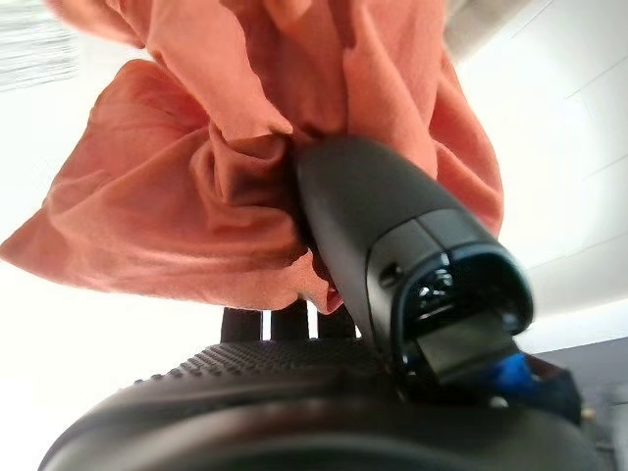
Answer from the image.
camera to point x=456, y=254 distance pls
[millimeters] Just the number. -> 49
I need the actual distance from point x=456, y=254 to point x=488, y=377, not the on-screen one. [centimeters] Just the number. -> 2.0
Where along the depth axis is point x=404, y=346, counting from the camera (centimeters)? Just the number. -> 5.3
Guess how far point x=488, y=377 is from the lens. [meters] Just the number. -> 0.048
